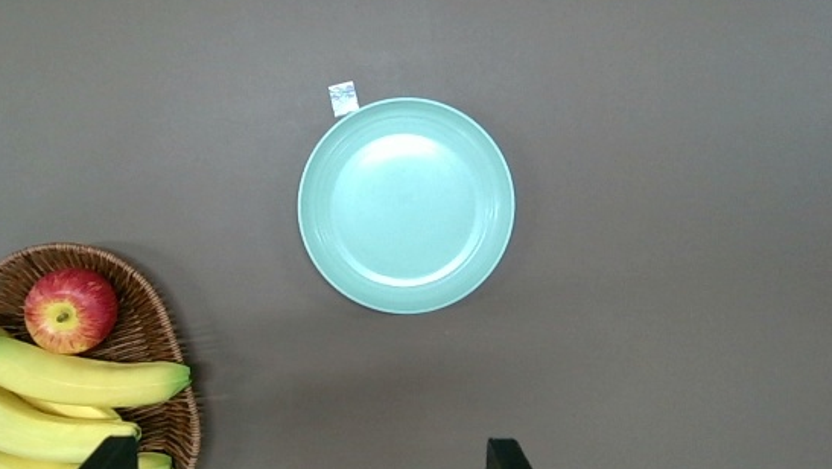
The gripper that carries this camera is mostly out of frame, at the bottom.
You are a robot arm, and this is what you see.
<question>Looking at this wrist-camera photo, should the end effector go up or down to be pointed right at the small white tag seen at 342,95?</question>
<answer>Up.</answer>
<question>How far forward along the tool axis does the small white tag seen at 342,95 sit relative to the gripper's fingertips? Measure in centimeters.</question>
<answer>Around 40.4 cm.</answer>
